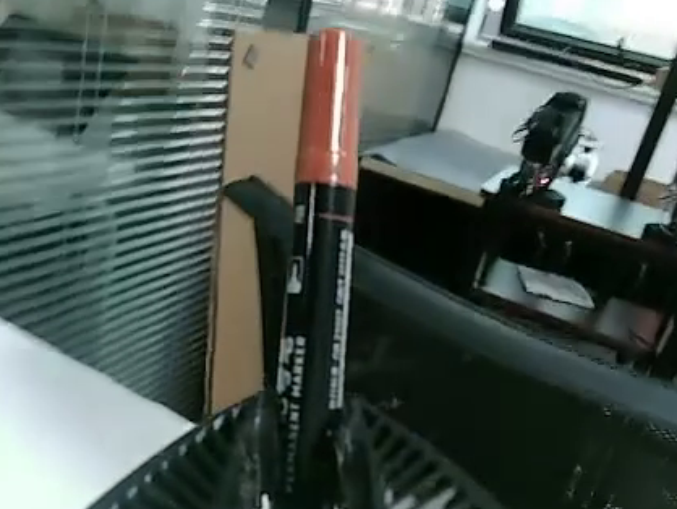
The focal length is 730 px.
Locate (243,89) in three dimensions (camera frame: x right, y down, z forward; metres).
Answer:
(-0.144, -0.248, 1.125)

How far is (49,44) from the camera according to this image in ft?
2.802

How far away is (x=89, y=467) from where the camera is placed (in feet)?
1.640

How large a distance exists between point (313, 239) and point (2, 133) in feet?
2.623

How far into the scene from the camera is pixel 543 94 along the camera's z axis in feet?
6.018

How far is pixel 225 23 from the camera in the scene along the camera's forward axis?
3.575 ft

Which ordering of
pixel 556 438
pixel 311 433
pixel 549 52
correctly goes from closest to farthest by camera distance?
pixel 311 433 → pixel 556 438 → pixel 549 52

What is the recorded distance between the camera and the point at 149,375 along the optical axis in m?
1.200

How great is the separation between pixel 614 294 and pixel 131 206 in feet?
2.490

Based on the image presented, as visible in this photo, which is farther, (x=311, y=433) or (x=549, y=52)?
(x=549, y=52)

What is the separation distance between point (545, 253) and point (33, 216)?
77.7cm

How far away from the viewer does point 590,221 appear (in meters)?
1.051

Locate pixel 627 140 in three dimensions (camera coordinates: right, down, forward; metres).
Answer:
(0.683, -0.268, 1.756)

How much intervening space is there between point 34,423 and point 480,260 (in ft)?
2.710

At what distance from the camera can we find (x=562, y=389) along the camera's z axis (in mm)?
399

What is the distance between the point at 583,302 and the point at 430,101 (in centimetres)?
81.5

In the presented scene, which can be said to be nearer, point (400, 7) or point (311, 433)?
point (311, 433)

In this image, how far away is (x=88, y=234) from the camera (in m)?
0.994

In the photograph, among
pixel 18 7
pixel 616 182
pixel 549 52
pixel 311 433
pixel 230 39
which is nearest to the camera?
pixel 311 433

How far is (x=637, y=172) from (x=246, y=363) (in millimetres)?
825

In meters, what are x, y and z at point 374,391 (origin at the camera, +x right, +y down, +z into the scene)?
(0.027, 0.101, 0.534)

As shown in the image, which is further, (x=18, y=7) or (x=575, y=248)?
(x=575, y=248)

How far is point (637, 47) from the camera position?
71.64 inches
